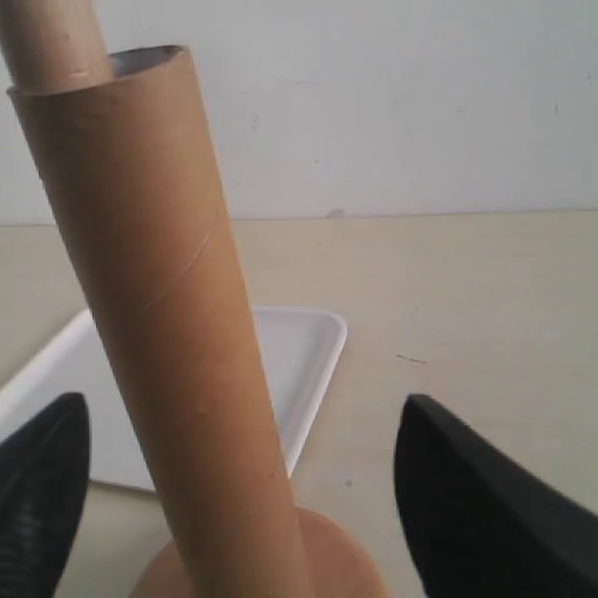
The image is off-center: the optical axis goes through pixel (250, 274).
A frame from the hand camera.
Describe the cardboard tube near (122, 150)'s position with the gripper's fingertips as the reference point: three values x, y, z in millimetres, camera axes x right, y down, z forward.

(-31, -62, 32)

